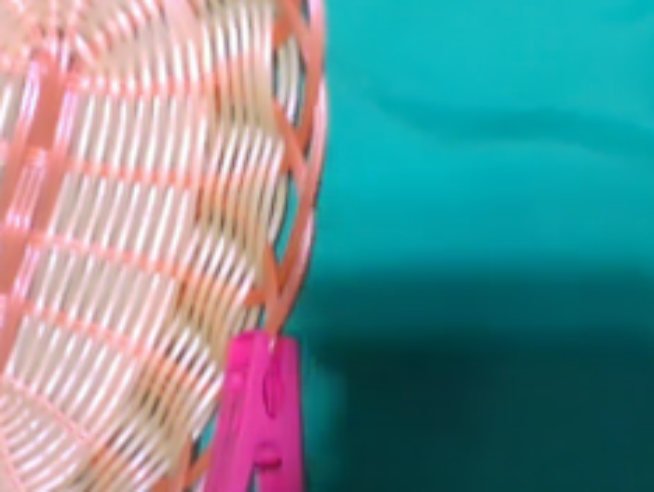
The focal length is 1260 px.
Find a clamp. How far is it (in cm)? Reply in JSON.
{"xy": [252, 451], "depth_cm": 30.2}
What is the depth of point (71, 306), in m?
0.339
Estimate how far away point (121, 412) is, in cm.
34.2
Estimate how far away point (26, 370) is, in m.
0.343
